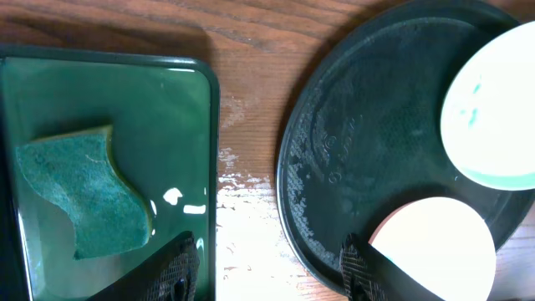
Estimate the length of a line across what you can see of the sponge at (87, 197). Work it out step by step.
Real size ≈ 11.4 cm
Opposite edges: (60, 135), (112, 254)
Size in pixels = √((112 − 60)² + (254 − 135)²) = 130 px
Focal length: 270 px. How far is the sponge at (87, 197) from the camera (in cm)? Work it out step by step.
Distance from the camera = focal length × real size ÷ size in pixels = 270 × 11.4 ÷ 130 = 23.7 cm
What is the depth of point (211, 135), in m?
0.265
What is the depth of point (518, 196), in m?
0.366
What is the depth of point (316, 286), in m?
0.348
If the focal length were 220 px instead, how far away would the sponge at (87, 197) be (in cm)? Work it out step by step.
Distance from the camera = focal length × real size ÷ size in pixels = 220 × 11.4 ÷ 130 = 19.3 cm
